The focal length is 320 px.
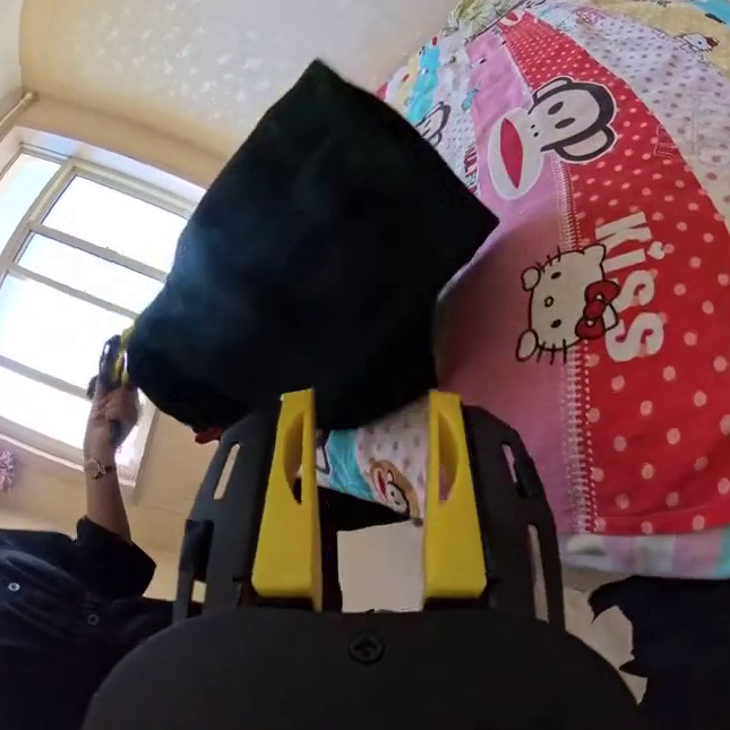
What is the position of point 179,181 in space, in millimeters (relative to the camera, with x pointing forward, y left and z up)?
(1502, 1059, 1086)

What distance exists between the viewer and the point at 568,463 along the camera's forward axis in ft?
0.426

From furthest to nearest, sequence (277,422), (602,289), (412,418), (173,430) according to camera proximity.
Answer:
(173,430) > (412,418) > (602,289) > (277,422)

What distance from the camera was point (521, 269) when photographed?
19.4 cm

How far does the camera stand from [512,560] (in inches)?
2.26

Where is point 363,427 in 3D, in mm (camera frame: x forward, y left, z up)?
(273, 1, -54)

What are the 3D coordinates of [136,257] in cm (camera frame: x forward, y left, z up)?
(149.0, 128.8, 64.5)

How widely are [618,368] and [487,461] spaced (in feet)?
0.308

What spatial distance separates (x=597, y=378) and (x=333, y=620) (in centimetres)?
14.8

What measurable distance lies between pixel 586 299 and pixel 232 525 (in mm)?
186

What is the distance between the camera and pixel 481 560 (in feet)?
0.190

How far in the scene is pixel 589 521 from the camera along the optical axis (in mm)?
120

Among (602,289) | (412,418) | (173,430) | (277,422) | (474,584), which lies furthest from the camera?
(173,430)

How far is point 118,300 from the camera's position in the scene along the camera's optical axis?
4.615 feet

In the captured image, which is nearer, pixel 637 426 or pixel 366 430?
pixel 637 426

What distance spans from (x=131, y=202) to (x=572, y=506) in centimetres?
231.0

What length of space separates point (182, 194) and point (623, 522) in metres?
2.223

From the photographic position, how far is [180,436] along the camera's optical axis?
1.359 metres

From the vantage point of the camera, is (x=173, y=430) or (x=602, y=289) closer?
(x=602, y=289)

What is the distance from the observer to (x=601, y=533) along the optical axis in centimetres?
11.4

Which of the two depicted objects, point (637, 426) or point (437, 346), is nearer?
point (637, 426)

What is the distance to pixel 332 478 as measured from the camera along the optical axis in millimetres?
330

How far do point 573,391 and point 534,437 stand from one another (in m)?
0.031
